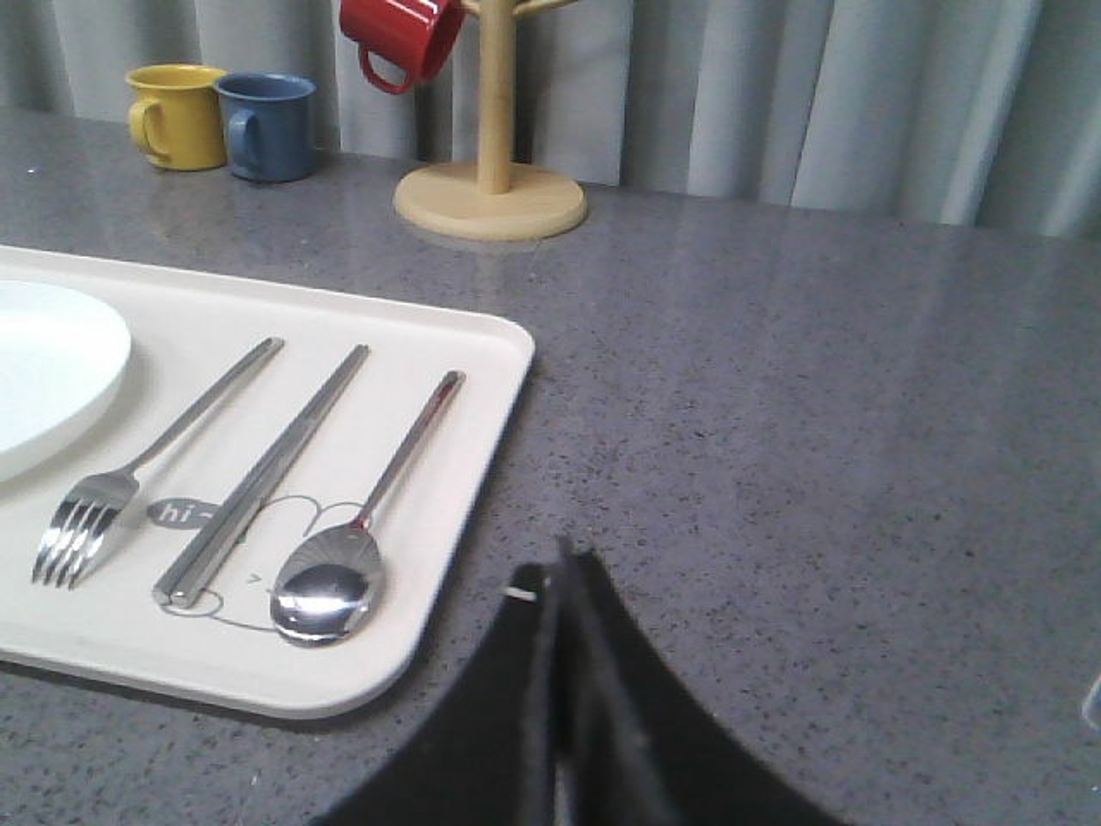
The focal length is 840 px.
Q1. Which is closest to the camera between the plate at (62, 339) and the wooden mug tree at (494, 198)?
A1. the plate

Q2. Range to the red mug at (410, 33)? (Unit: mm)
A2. Roughly 571 mm.

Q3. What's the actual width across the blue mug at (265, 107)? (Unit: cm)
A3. My estimate is 6.5 cm.

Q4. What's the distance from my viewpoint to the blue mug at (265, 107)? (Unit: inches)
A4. That's 25.0 in.

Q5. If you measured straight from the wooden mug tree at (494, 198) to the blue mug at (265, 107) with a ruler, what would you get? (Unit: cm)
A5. The distance is about 18.2 cm.

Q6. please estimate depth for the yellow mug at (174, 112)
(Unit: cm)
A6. Close to 65.4 cm.

